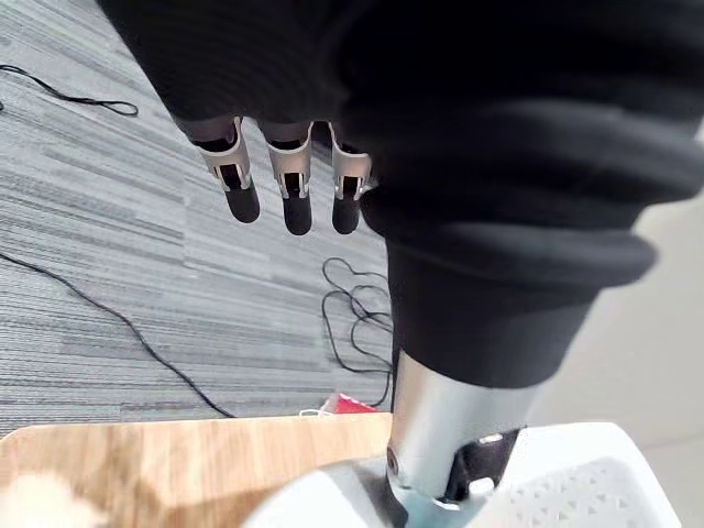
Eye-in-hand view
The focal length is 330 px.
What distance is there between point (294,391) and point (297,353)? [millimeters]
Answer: 104 millimeters
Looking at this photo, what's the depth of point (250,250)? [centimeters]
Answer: 99.5 centimeters
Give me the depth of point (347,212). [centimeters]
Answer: 16.7 centimeters
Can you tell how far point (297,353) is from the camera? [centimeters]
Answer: 89.9 centimeters
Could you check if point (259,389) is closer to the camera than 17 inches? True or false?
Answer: false
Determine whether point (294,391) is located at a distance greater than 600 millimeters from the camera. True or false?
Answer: true
